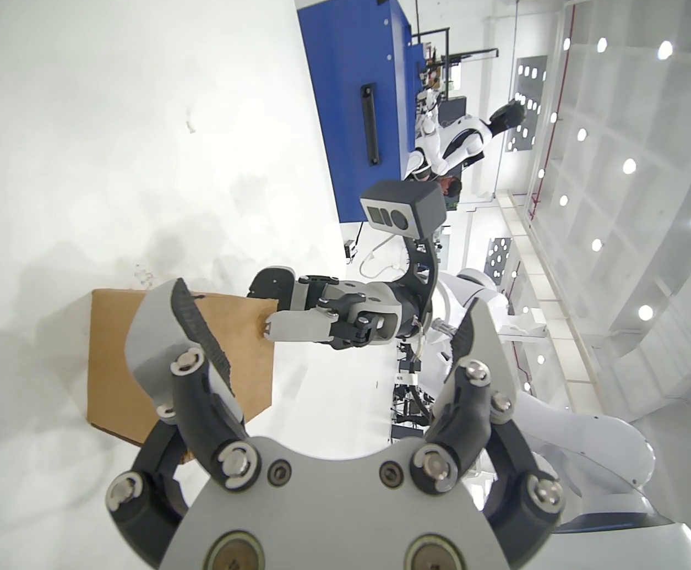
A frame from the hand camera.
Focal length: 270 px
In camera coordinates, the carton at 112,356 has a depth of 0.137 m.
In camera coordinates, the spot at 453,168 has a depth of 2.223 m.
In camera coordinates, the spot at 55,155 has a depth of 0.125 m.
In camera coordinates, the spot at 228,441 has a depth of 0.063 m.
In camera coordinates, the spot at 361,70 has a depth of 0.455 m.
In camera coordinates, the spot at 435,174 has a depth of 2.120 m.
